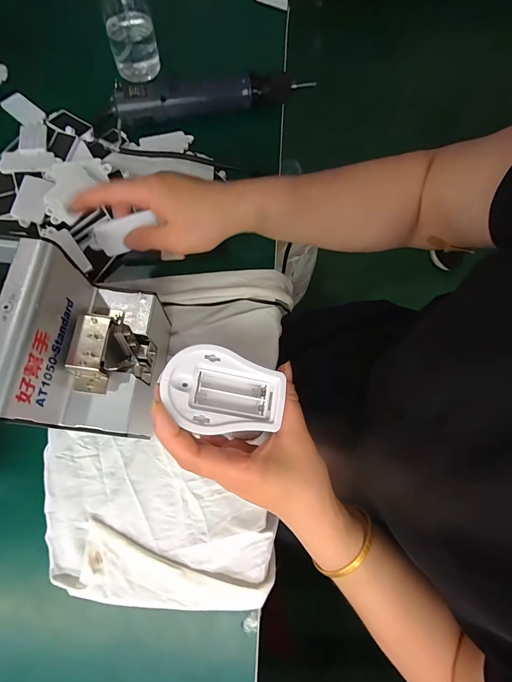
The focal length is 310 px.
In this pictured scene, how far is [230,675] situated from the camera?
1.263ft

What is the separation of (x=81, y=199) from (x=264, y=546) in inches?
14.01

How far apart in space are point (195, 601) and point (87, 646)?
314 millimetres

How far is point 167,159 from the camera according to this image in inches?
16.12

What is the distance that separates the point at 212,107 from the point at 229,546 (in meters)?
0.516

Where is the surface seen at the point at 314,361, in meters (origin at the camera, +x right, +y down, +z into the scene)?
(0.080, 0.032, 0.448)

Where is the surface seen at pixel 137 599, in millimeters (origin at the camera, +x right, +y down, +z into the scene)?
(-108, 234, 261)

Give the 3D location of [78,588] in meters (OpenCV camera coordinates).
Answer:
(-0.159, 0.221, 0.255)

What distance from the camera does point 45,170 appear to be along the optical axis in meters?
0.384

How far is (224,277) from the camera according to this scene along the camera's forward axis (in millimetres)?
371

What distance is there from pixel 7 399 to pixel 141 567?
198mm

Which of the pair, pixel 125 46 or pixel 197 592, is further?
pixel 125 46

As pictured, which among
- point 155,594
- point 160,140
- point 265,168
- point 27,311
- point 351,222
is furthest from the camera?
point 265,168

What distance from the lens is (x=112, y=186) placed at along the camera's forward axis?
268 millimetres

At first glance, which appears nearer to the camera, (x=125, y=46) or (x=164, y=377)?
(x=164, y=377)

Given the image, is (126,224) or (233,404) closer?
(233,404)

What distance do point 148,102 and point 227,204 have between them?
24.2cm

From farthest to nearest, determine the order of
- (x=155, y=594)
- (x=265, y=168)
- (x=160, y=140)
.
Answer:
1. (x=265, y=168)
2. (x=160, y=140)
3. (x=155, y=594)

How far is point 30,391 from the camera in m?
0.202

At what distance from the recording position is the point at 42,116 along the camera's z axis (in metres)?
0.427

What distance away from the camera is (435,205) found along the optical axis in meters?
0.313

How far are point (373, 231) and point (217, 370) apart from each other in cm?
23.3

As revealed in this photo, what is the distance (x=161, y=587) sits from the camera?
0.266 m
